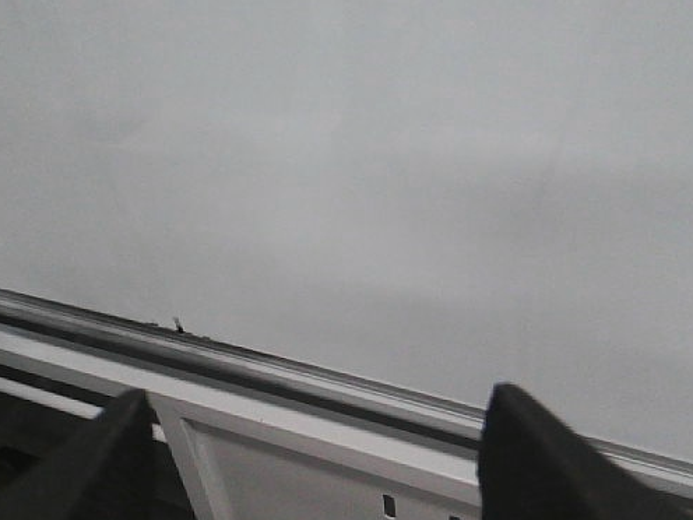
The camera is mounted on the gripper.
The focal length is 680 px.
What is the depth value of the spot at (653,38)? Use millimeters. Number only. 195
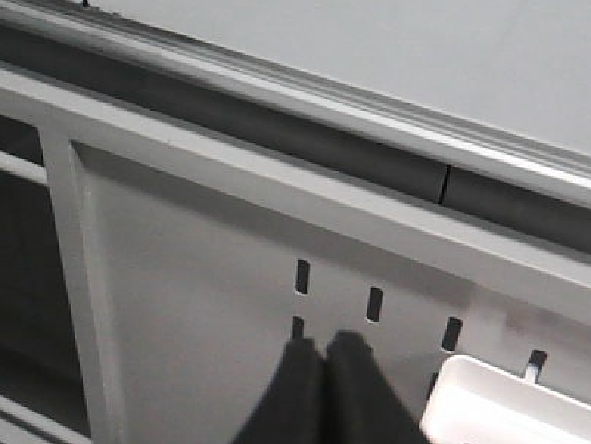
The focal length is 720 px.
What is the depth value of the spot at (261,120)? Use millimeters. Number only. 318
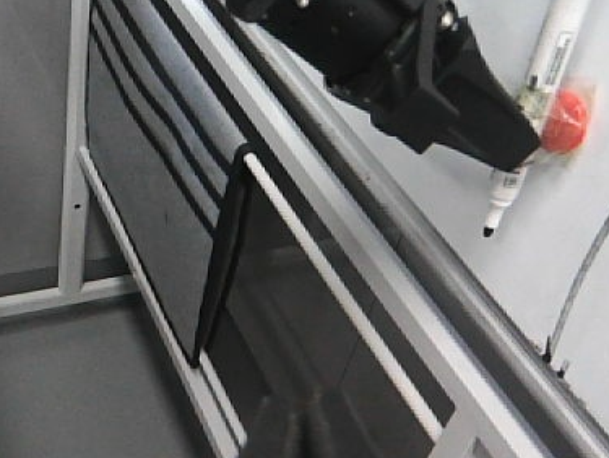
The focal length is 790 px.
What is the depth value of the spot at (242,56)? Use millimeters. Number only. 649
